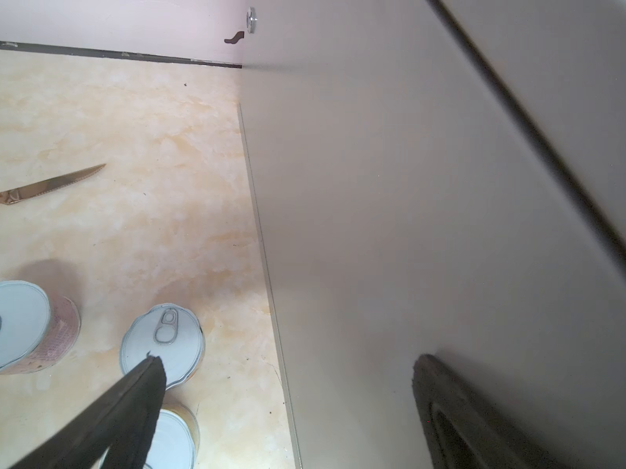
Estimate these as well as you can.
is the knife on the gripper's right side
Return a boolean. false
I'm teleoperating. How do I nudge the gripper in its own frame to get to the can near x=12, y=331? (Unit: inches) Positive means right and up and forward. (-10, -4, 4)
